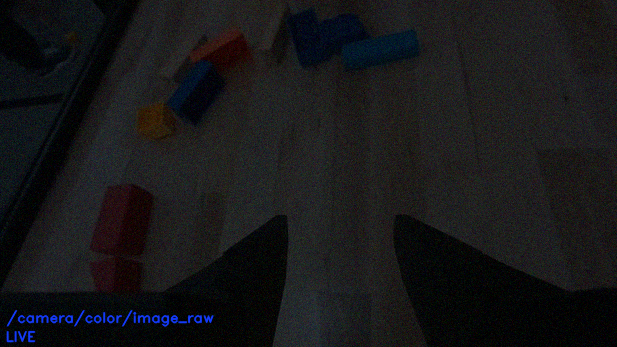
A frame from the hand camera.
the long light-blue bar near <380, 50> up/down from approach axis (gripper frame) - 6.8 cm up
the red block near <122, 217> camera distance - 27.5 cm
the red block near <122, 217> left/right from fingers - 17.8 cm left
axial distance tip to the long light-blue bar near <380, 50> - 24.3 cm
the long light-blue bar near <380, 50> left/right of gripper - right
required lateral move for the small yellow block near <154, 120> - left
